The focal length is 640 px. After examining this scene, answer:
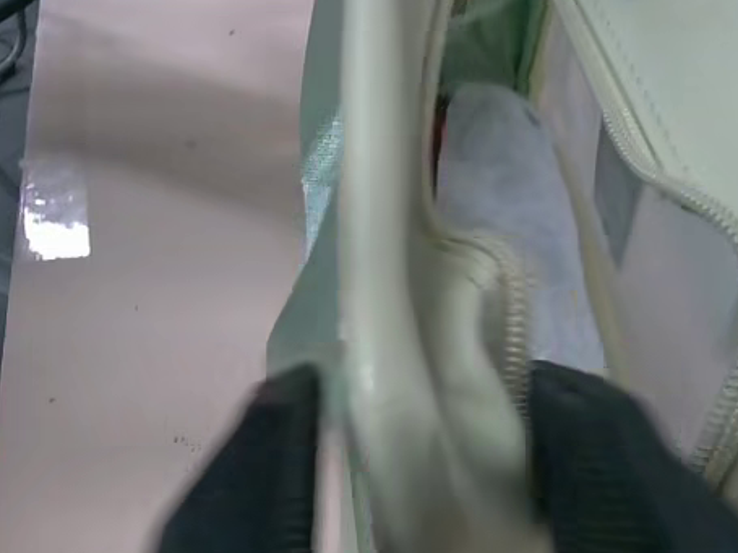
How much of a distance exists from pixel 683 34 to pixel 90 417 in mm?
214

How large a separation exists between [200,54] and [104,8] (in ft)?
0.24

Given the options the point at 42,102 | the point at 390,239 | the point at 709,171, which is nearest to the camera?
the point at 390,239

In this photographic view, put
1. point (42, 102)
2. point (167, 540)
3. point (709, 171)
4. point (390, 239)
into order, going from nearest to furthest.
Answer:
point (167, 540) → point (390, 239) → point (709, 171) → point (42, 102)

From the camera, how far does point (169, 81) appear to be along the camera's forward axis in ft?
1.12

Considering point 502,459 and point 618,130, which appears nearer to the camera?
point 502,459

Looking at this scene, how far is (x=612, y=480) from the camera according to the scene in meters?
0.07

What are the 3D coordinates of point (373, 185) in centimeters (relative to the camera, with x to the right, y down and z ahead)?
(0.1, -1.2, 8.7)

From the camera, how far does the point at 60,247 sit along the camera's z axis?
27.1 cm

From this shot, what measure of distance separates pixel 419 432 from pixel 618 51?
0.300ft

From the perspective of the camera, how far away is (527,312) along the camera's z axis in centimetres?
9.1

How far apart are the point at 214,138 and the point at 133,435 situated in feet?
0.51

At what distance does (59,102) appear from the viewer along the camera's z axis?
32.8 cm

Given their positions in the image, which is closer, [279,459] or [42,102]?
[279,459]

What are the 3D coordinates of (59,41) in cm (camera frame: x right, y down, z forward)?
(-17.3, -13.1, 36.0)

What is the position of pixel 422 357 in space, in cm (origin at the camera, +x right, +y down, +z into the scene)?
(0.7, 1.0, 7.9)

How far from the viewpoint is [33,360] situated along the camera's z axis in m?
0.24

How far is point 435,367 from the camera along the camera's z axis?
0.265 ft

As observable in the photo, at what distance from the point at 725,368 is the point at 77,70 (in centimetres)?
35.3

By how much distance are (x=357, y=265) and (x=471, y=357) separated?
0.062 feet

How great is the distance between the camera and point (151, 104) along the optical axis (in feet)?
1.08

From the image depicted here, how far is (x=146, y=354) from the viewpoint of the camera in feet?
0.80

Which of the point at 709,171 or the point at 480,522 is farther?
the point at 709,171
